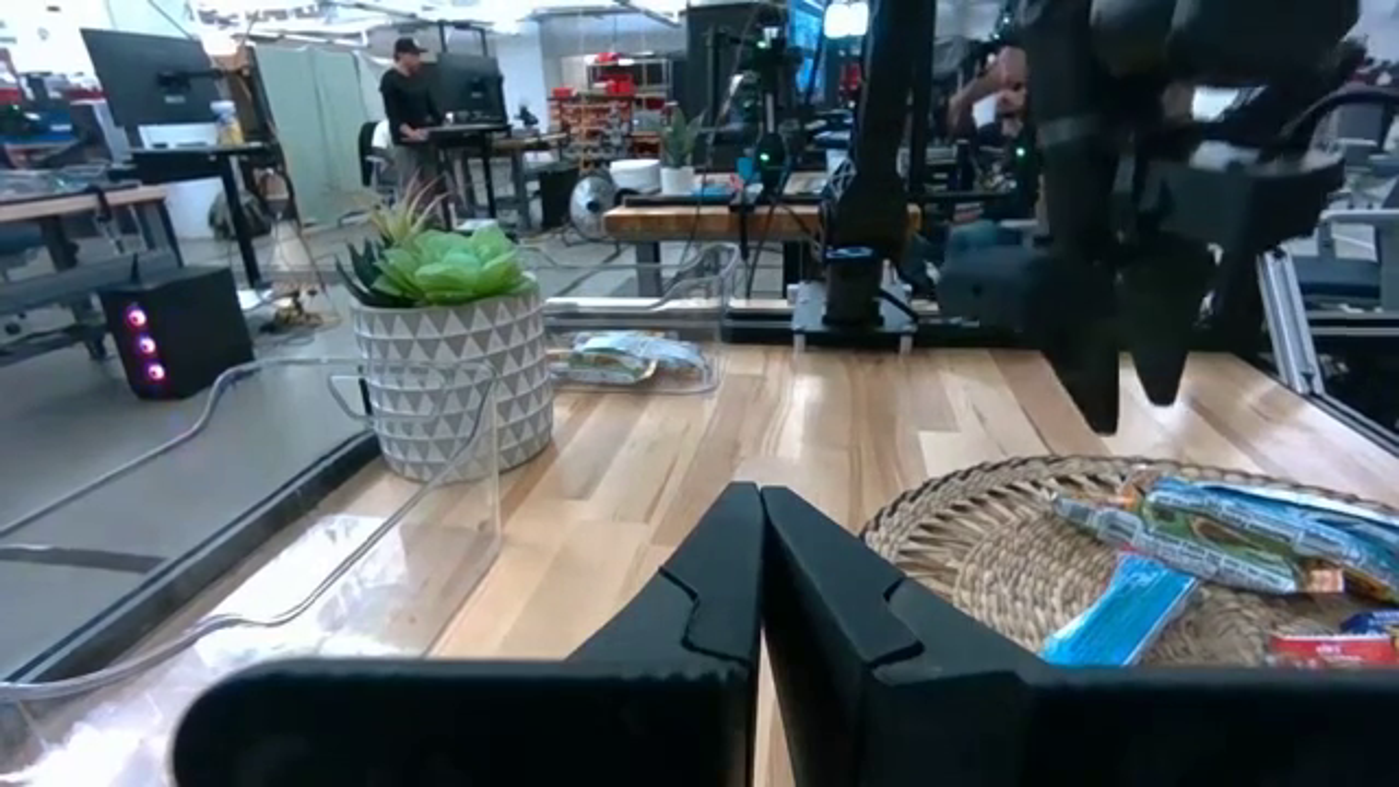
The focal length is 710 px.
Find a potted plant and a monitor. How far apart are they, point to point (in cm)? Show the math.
Potted plant: pixel (449, 304), depth ≈ 47.0 cm
Monitor: pixel (158, 75), depth ≈ 367.9 cm
Offset in the image plane ≈ 315.9 cm
Depth offset = 367.9 - 47.0 = 320.9 cm
Straight-line distance = √(offset in the image plane² + depth offset²) = √(315.9² + 320.9²) = 450.3 cm
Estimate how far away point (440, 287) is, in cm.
45.6
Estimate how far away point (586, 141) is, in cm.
506.0
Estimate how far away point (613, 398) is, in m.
0.639
